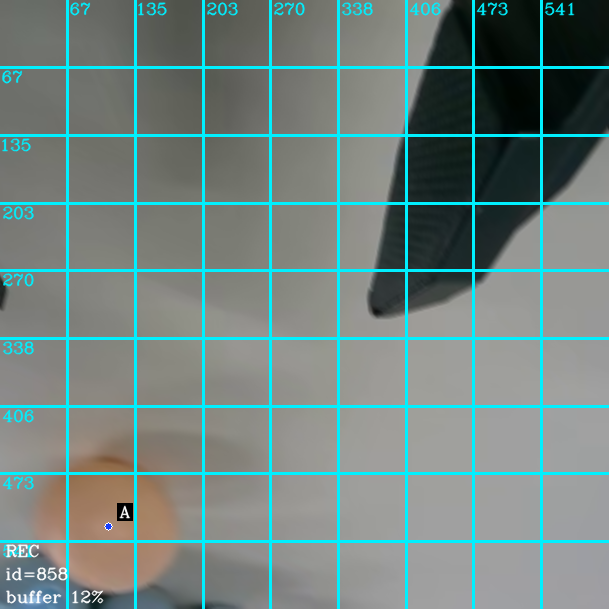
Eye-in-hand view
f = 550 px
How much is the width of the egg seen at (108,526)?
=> Approximately 4.7 cm.
